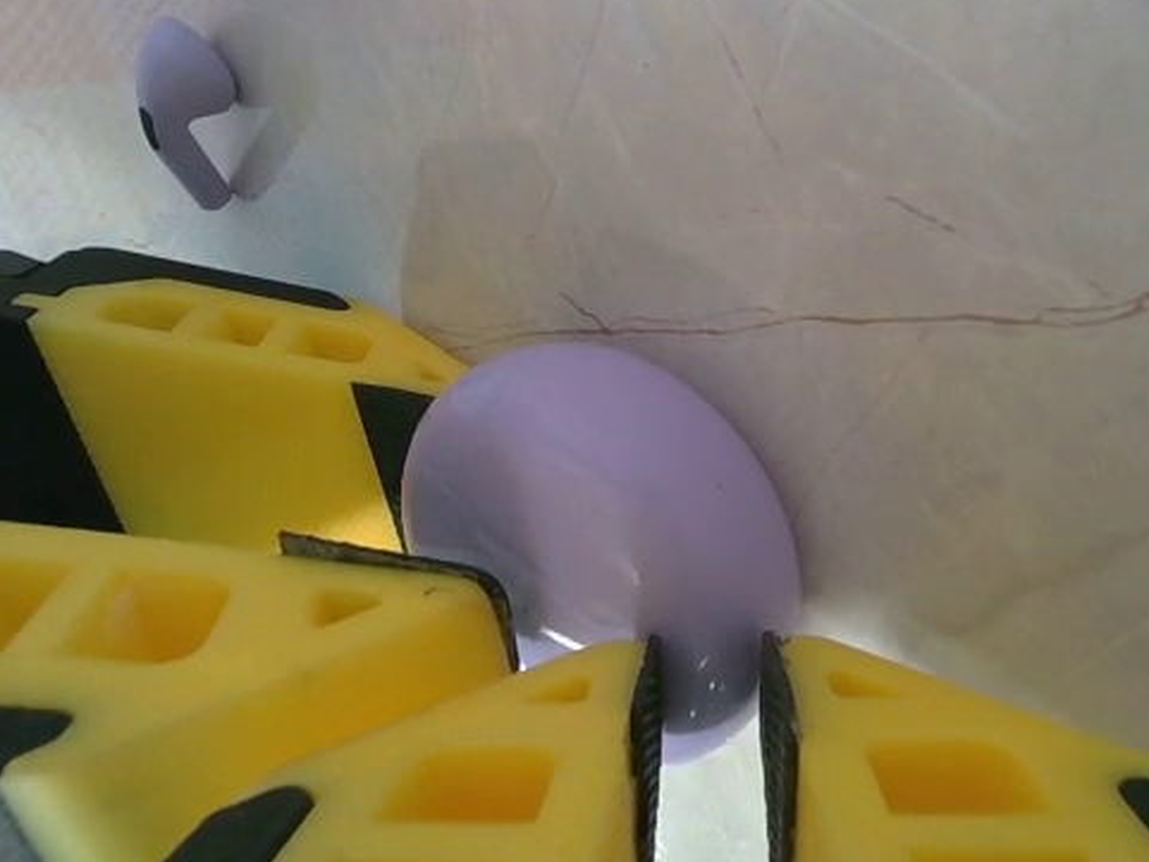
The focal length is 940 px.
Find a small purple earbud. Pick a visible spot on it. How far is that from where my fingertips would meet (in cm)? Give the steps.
Where the fingertips would meet: at (710, 684), depth ≈ 9.3 cm
Small purple earbud: at (185, 82), depth ≈ 14.3 cm
Forward = object depth - fingertip depth = 14.3 - 9.3 = 5.0 cm
Right of the fingertips ≈ -8.0 cm
Down from the fingertips ≈ -7.3 cm
Straight-line distance = sqrt(forward^2 + right^2 + down^2) = sqrt(5.0^2 + (-8.0)^2 + (-7.3)^2) = 11.9 cm
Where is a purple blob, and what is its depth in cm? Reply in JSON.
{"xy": [572, 471], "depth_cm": 9.4}
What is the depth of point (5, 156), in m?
0.248
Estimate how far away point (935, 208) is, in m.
0.079
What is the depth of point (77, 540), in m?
0.082
